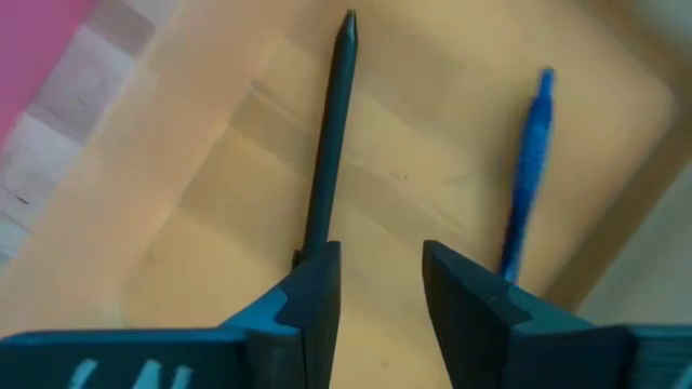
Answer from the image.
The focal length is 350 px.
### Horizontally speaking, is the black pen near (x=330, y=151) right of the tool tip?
no

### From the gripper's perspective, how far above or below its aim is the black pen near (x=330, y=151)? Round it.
up 2 cm

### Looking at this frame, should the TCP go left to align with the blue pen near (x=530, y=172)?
no

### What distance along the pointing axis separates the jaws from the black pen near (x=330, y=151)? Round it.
5 cm

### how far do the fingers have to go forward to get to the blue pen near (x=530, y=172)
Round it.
6 cm

